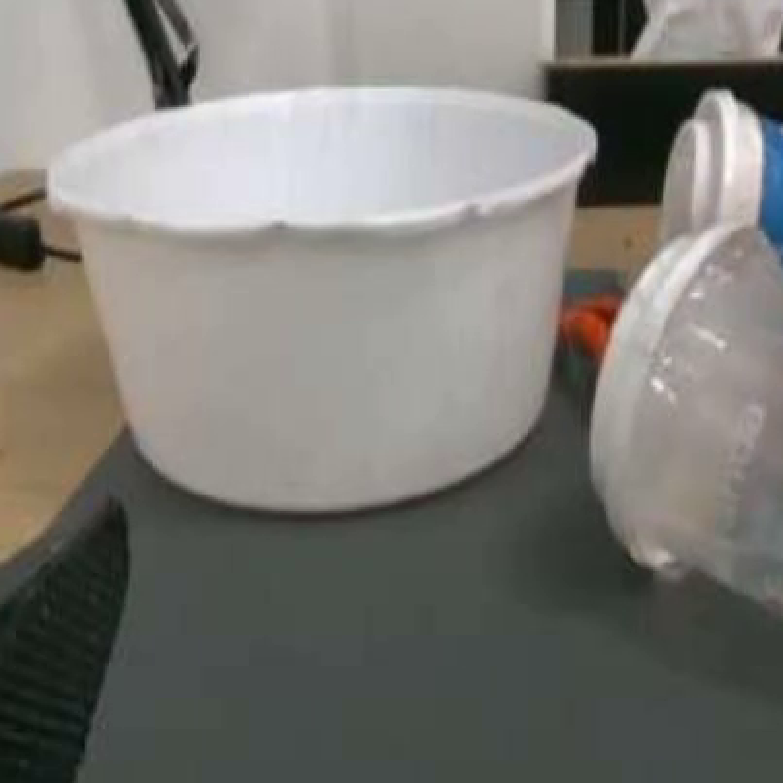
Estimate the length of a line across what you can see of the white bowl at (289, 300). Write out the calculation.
Actual size ~ 17.5 cm
Edges: (96, 300), (558, 300)
Apparent size = 558 - 96 = 462 px
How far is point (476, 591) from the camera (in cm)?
31.5
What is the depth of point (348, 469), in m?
0.35
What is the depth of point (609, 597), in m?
0.31
